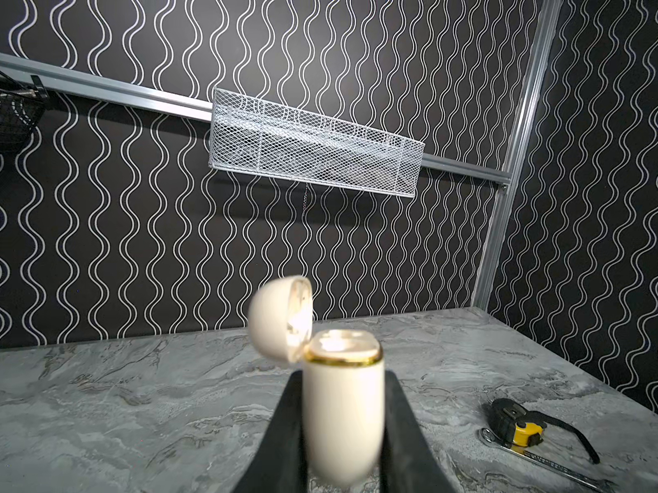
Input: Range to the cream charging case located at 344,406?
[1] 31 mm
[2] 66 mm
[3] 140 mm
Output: 2
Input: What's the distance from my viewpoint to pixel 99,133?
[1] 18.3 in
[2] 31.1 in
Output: 1
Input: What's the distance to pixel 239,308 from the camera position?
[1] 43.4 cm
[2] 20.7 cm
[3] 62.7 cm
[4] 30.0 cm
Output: 3
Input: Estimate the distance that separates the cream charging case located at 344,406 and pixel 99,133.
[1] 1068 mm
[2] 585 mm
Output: 2
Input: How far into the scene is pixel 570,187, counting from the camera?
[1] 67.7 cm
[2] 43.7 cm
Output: 1
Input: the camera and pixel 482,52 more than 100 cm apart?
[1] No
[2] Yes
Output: 1
